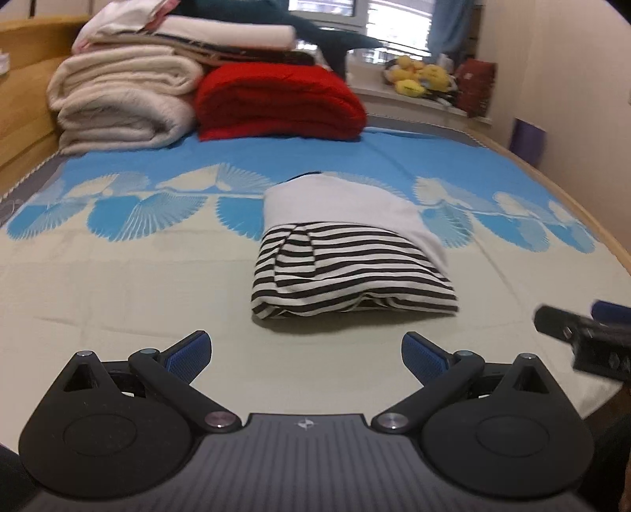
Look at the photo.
**Camera-to-small folded garment near x=347, y=252 range? A rough figure will do. Write "n/a" for anything that's not in the picture.**
360 mm

**Any idea how far the spot at x=518, y=197 is from the spot at x=416, y=318? A rough figure will do.**
751 mm

**Give a pixel on the red folded blanket, and its distance along the optical axis in millimetres. Write "n/a" for anything that's not in the picture.**
x=276, y=102, 821 mm

